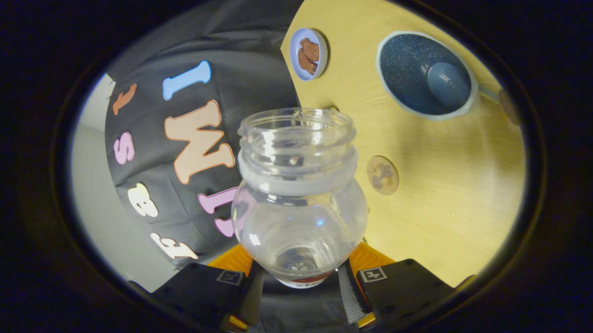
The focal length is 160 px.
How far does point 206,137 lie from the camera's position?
59.0 cm

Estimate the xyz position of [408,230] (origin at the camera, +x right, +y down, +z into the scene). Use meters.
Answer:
(0.228, 0.147, 0.230)

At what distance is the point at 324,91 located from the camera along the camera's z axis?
0.374 metres

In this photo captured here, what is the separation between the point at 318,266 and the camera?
0.068 metres

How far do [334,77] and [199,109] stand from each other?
584mm

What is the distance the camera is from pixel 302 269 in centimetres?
6.9

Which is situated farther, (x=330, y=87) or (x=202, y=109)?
(x=202, y=109)

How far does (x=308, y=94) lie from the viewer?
468 mm

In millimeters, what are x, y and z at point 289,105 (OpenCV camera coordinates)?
(-33, -315, 644)

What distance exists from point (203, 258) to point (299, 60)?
4.136ft

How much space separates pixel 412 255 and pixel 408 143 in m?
0.277

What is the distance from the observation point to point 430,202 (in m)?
0.170

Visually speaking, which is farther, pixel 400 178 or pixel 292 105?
pixel 292 105

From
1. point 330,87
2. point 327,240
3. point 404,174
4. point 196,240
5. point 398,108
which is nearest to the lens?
point 327,240

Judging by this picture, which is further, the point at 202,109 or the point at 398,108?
the point at 202,109

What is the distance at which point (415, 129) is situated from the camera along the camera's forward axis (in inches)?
6.81

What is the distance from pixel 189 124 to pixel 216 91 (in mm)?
211

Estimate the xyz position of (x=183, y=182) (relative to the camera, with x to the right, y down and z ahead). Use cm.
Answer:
(-53.4, 8.0, 58.7)

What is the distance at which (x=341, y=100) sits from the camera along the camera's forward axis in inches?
12.96

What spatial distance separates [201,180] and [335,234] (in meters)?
0.715

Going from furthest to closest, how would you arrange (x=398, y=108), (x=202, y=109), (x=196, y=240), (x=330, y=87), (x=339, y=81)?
(x=196, y=240) → (x=202, y=109) → (x=330, y=87) → (x=339, y=81) → (x=398, y=108)

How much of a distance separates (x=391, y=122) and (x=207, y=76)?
78.8 centimetres

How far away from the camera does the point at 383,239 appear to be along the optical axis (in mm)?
328
